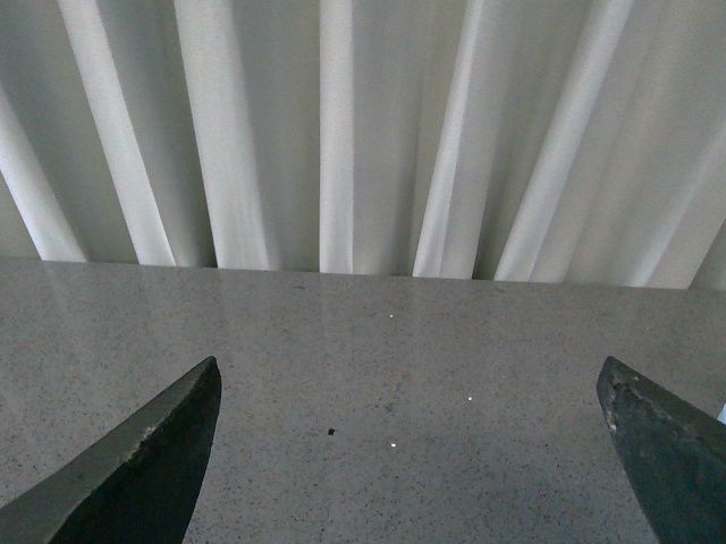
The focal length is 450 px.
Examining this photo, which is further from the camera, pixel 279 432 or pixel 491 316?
pixel 491 316

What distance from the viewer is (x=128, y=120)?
530 millimetres

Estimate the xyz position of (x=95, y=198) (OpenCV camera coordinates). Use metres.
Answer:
(-0.387, -0.116, 0.653)

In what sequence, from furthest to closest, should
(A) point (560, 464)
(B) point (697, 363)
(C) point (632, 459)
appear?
(B) point (697, 363), (A) point (560, 464), (C) point (632, 459)

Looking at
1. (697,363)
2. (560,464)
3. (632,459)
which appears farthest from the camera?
(697,363)

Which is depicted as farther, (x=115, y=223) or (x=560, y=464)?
(x=115, y=223)

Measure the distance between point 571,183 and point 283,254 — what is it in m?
0.404

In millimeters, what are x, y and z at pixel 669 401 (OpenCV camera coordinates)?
(56, 22, 81)

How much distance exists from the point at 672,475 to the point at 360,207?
0.535m

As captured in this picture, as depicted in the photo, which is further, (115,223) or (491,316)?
(115,223)

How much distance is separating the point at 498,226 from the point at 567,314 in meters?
0.150

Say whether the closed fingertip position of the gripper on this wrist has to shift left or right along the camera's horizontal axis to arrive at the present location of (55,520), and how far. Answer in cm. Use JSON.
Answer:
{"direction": "left", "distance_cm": 4.8}

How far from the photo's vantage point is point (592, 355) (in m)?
0.520

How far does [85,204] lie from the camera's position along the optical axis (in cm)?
65.5

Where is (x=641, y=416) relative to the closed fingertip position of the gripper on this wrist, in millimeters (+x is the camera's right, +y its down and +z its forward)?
(44, 5, -17)

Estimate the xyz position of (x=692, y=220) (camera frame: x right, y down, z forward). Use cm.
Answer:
(42.6, -7.5, 57.7)

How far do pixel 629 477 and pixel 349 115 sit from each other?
0.489 meters

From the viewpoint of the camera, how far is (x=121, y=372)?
0.483 metres

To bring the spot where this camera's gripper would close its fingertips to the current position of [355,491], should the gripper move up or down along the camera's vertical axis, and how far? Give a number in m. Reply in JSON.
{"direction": "down", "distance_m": 0.154}

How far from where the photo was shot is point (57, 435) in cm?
41.3

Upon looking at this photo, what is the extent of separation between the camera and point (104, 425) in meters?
0.423

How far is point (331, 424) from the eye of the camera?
0.430 metres

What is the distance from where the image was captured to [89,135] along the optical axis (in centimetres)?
59.0

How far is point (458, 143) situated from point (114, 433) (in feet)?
1.680

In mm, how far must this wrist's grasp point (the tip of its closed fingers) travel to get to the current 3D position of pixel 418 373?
401

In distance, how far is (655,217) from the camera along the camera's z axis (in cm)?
59.9

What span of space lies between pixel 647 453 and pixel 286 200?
587 mm
